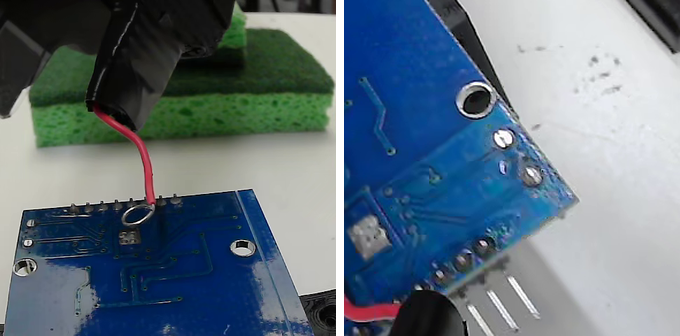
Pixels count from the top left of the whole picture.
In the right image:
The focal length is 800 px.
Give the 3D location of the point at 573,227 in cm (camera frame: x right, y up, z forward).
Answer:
(1.7, -1.7, 22.3)

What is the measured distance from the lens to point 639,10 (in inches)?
9.21

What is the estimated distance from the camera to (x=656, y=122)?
0.748ft

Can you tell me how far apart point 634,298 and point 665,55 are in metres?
0.07

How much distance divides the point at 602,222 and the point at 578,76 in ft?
0.15

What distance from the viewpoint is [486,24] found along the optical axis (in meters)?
0.25

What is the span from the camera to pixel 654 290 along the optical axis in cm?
21.4

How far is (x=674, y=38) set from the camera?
22.3cm

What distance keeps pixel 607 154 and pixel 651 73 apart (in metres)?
0.03

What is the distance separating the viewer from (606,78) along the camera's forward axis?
0.769ft

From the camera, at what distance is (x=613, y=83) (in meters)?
0.23

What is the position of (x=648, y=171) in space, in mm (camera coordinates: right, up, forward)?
(39, -1, 224)

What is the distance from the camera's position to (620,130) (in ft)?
0.75

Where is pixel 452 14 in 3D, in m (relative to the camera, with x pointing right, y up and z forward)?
(-0.012, 0.031, 0.159)

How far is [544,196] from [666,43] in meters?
0.10

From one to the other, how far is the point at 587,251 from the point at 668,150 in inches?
1.47

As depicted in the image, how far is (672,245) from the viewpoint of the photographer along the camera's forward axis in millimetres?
217

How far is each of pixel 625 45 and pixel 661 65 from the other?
0.01 m
